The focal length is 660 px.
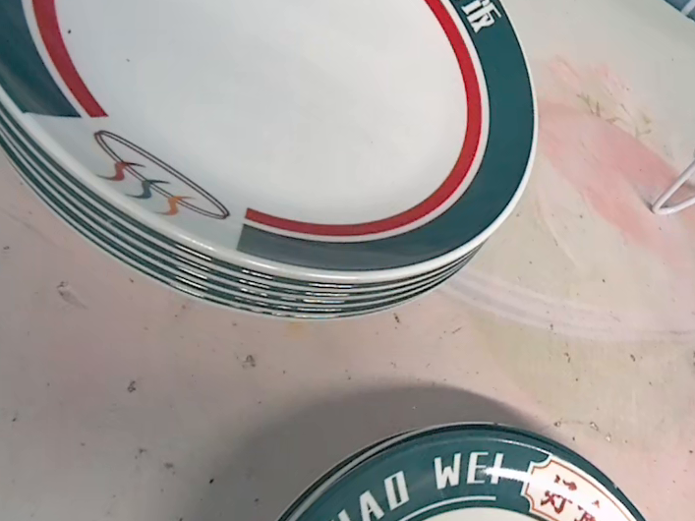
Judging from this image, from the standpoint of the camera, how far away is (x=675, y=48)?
45.2 cm

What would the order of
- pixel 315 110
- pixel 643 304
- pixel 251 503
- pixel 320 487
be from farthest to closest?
pixel 643 304, pixel 315 110, pixel 251 503, pixel 320 487

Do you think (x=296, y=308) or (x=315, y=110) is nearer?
(x=296, y=308)

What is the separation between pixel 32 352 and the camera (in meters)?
0.246

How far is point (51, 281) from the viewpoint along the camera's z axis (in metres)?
0.258

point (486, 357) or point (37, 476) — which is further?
point (486, 357)

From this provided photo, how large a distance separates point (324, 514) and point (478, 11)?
21.5cm

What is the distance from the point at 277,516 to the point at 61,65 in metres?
0.149

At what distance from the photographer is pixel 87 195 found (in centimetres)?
21.8

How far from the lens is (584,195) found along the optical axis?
1.168 feet

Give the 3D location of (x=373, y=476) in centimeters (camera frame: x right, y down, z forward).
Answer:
(0.9, 6.7, 22.2)

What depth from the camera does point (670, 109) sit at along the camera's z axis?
0.418 m

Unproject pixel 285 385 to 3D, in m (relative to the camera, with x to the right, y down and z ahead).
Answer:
(-0.020, 0.045, 0.263)

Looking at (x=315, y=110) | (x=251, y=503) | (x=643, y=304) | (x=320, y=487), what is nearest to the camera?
(x=320, y=487)

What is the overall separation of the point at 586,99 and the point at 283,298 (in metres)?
0.251

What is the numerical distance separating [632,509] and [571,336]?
92 millimetres

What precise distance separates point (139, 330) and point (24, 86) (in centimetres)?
7.7

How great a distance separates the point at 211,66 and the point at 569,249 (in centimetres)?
18.1

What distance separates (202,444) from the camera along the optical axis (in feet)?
0.805

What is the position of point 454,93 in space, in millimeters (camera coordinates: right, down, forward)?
(48, -68, 298)

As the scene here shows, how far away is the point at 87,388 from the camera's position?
0.803ft

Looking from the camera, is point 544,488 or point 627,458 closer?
point 544,488

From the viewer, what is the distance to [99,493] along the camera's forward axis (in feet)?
0.760
